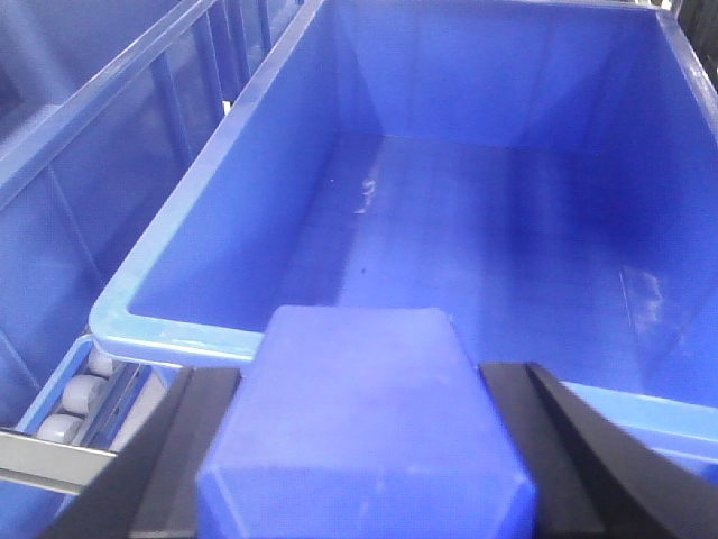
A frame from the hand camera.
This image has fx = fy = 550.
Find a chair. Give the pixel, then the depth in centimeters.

This image doesn't seem to have a chair in it.

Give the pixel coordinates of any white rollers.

<73, 392>

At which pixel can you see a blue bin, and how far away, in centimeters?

<169, 327>, 27 centimeters

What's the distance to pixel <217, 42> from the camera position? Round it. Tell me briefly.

In this image, the depth of pixel <217, 42> is roughly 63 centimeters.

